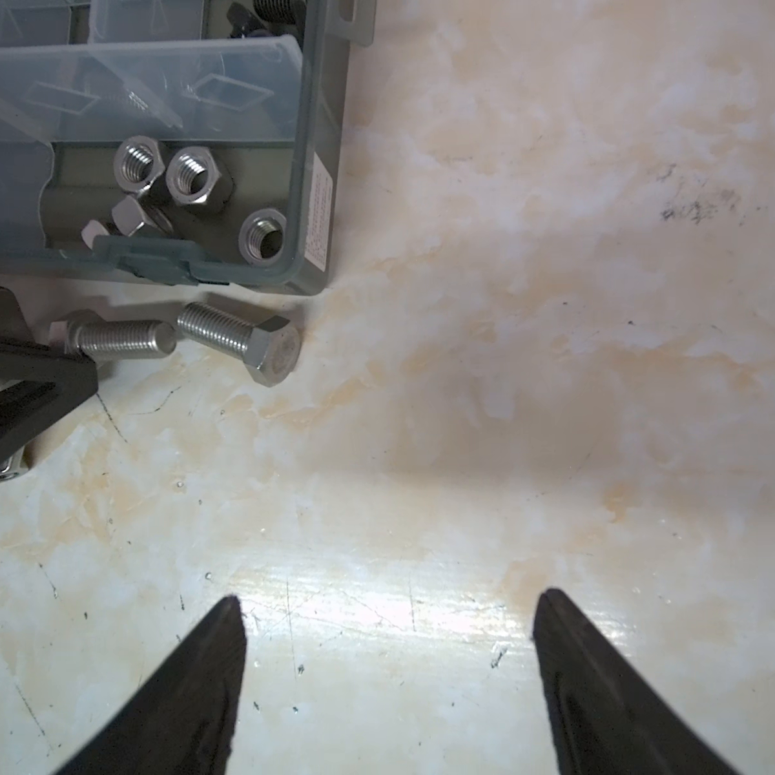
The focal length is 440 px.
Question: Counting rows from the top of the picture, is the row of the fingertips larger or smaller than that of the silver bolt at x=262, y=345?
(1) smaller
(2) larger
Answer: 2

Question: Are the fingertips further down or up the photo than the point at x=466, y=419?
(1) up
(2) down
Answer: 2

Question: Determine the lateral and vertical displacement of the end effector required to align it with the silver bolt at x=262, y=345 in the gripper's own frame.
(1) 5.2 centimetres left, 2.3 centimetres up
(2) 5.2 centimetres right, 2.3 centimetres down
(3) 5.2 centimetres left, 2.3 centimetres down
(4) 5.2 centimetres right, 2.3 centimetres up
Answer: 1

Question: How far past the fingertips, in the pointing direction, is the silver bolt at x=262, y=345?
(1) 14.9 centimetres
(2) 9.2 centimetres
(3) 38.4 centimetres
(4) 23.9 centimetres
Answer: 2

